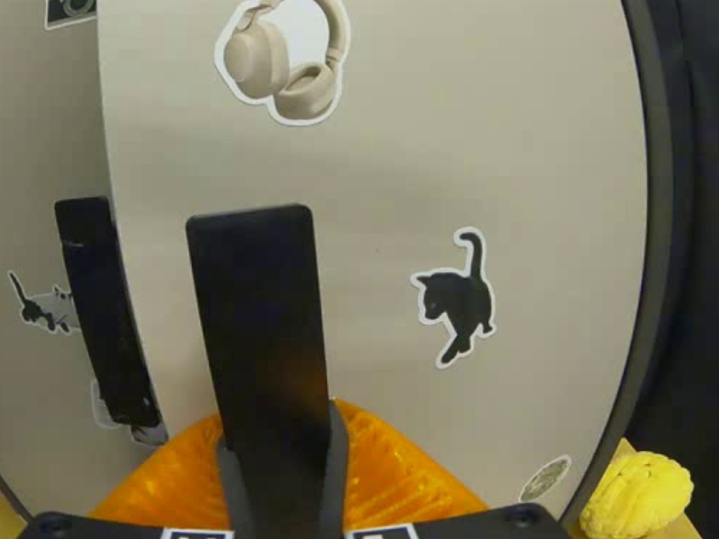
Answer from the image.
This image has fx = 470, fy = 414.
The vector from the cat sticker at (457, 296) to the surface at (183, 448) has a length of 111 millimetres.
The z-distance from the camera to the surface at (277, 314) is 112 millimetres.
The estimated depth of the surface at (183, 448) from the camera is 111 millimetres.
Along the camera's viewing axis, the cat sticker at (457, 296) is 172 millimetres out.
The nearer to the camera, of the surface at (542, 244) and the surface at (649, 350), is the surface at (542, 244).
When the surface at (522, 163) and the surface at (249, 222) are compared by distance to the camera, the closer is the surface at (249, 222).
The distance from the camera to the surface at (291, 41) is 122 millimetres.
Taking depth into account, the surface at (277, 314) and the surface at (522, 163) are 115 millimetres apart.
